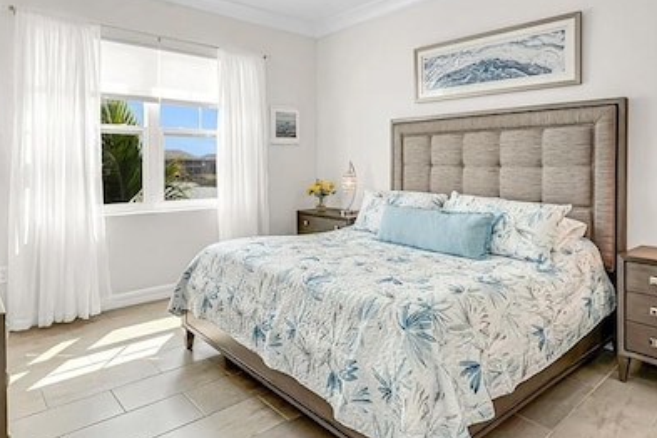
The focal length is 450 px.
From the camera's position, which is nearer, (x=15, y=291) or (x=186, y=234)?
(x=15, y=291)

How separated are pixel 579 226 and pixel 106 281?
355cm

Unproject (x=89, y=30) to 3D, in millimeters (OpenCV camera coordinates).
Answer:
(-1882, -1490, 3435)

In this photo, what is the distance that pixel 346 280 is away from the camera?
2.17 metres

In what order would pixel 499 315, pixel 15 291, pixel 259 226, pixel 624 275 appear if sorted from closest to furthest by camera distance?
pixel 499 315 < pixel 624 275 < pixel 15 291 < pixel 259 226

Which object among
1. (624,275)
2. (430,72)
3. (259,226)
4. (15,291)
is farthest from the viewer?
(259,226)

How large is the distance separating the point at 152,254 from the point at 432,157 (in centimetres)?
262

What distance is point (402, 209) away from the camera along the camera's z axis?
10.6ft

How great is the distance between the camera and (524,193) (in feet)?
10.7

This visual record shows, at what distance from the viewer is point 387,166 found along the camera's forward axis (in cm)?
435

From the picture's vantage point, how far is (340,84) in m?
4.78

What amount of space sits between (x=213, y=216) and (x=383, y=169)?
1735mm

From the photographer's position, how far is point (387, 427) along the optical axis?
5.57ft

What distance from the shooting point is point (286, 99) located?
482cm

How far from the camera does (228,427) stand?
88.1 inches

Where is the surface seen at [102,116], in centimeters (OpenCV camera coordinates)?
(-191, -88, 375)

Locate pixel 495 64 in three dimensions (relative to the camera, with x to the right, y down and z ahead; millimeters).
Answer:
(1307, -1220, 3450)

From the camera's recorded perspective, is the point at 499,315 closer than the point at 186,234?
Yes

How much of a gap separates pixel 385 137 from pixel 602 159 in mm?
1942

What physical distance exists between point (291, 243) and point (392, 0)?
2.58 metres

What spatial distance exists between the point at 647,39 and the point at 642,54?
9 cm

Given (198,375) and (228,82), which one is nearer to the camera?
(198,375)

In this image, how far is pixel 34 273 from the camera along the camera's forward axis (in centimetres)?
337
